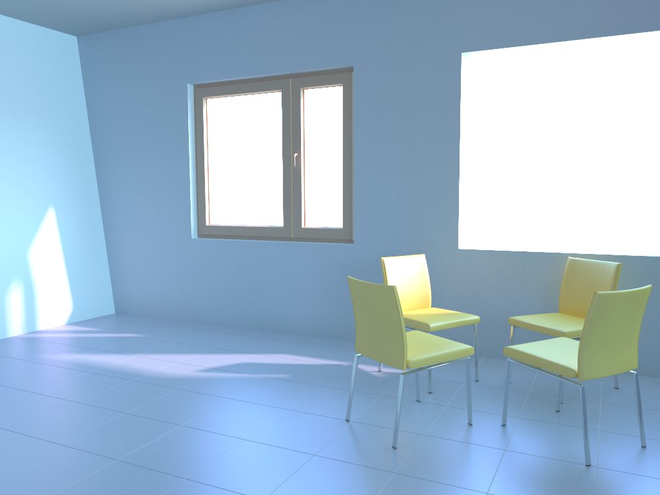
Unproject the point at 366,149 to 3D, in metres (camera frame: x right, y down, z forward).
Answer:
(0.26, -0.69, 4.02)

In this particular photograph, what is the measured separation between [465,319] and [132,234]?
3162 millimetres

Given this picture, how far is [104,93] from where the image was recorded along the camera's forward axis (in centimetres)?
506

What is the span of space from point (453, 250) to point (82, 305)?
320 centimetres

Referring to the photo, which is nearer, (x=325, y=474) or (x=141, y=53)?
(x=325, y=474)

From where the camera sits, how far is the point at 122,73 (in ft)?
16.2

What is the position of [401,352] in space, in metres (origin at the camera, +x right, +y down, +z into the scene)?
(0.30, 0.45, 2.43)

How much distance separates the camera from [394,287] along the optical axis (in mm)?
2377

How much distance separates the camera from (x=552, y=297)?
3.56 metres

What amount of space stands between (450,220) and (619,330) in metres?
1.61

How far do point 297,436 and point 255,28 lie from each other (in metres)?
3.10

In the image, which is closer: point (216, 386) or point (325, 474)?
point (325, 474)

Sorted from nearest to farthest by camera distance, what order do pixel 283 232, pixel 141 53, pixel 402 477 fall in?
1. pixel 402 477
2. pixel 283 232
3. pixel 141 53

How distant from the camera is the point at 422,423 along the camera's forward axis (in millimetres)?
2701

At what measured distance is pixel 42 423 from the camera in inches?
107

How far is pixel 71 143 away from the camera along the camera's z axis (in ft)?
16.4

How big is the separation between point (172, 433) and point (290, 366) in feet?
3.64

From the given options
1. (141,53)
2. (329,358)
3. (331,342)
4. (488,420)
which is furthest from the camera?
(141,53)

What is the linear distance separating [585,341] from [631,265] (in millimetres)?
1347

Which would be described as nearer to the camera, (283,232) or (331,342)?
(331,342)

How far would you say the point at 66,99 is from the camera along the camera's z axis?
4.98 meters

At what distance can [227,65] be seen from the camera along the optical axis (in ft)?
14.7

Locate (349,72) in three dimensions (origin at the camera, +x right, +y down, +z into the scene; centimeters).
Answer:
(14, -125, 408)
